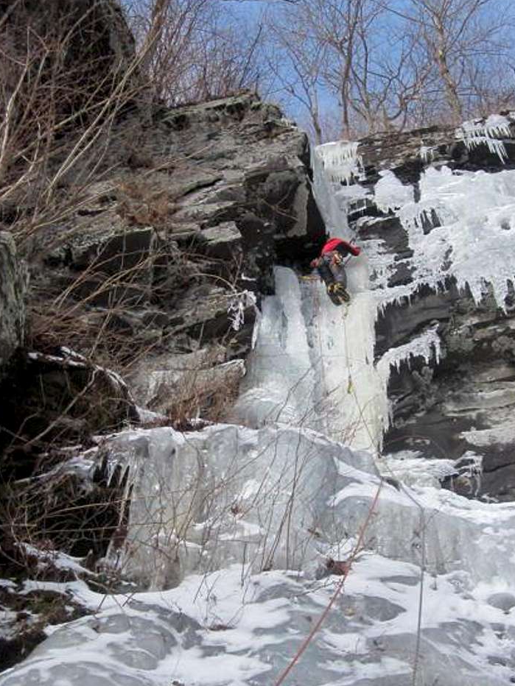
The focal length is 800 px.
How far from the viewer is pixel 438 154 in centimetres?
952

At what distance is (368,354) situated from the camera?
6975 millimetres

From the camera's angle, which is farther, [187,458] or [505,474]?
[505,474]

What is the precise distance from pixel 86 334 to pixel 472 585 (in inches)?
110

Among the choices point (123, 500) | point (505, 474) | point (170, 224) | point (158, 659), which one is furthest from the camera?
point (170, 224)

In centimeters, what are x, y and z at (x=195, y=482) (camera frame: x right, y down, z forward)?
(-30, 67, 383)

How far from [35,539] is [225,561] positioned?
32.9 inches

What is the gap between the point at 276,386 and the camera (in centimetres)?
664

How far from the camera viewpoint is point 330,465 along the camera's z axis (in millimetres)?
4266

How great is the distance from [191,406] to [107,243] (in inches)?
103

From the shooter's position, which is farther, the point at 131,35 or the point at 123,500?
the point at 131,35

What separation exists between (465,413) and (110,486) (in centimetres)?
346

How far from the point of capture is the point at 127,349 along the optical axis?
583 cm

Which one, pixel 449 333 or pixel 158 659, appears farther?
pixel 449 333

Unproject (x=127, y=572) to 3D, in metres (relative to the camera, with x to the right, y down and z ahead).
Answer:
(-0.56, 0.99, 3.43)

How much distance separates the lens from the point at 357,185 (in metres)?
9.46

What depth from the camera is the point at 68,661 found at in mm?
2526

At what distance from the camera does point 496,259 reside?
7.22m

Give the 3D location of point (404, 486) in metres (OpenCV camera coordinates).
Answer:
(0.86, 0.84, 4.64)

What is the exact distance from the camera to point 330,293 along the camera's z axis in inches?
301

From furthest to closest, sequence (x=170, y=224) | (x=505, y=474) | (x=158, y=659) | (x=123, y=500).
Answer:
(x=170, y=224) → (x=505, y=474) → (x=123, y=500) → (x=158, y=659)

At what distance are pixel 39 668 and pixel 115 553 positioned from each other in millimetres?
1050

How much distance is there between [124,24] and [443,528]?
6.29 meters
